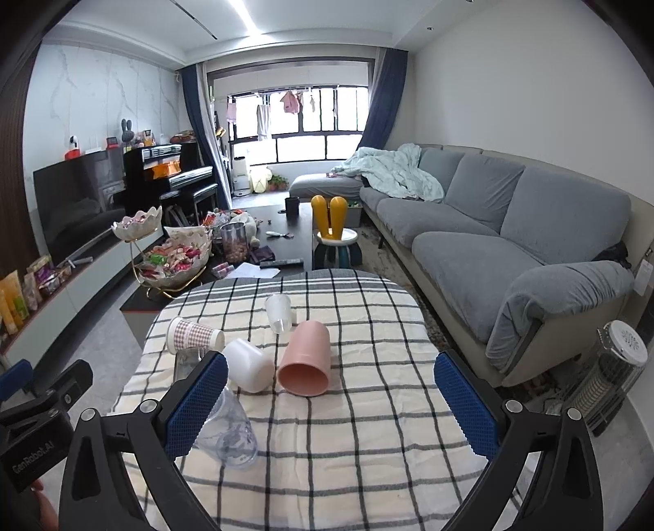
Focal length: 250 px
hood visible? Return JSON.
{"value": false}
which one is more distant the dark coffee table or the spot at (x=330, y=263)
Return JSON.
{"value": "spot at (x=330, y=263)"}
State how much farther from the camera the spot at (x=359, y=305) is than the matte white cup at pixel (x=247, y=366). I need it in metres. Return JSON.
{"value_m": 0.203}
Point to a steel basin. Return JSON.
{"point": null}
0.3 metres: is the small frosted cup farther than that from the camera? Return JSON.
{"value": true}
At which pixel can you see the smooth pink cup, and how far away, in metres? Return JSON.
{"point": [304, 360], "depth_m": 0.314}
